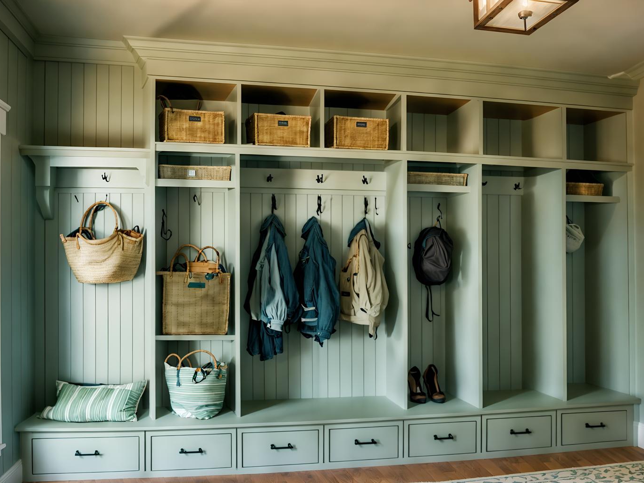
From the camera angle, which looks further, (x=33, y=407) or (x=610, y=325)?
(x=610, y=325)

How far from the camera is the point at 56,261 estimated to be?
3400 mm

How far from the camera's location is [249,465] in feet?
10.5

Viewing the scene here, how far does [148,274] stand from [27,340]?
795 mm

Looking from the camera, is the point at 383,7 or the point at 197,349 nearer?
the point at 383,7

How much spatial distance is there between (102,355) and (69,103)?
1602 mm

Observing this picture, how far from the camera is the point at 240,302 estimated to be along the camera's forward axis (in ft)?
11.7

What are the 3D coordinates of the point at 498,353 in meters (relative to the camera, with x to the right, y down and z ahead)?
(1.31, 0.82, 3.99)

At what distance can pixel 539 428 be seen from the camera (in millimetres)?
3558

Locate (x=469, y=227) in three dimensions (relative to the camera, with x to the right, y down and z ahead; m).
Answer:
(0.99, -0.10, 3.63)

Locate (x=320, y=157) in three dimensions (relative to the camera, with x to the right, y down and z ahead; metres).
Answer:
(-0.01, -0.53, 3.40)

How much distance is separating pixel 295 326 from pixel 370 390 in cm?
70

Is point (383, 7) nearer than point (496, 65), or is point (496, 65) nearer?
point (383, 7)

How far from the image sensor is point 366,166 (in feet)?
12.6

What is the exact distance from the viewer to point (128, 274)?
3.36 meters

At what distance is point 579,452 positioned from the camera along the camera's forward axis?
359 cm

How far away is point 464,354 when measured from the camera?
3682 mm

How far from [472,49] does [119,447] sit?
3.21 metres

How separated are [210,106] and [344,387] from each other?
6.94 ft

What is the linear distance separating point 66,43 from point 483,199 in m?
2.95

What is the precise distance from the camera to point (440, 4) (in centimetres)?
284
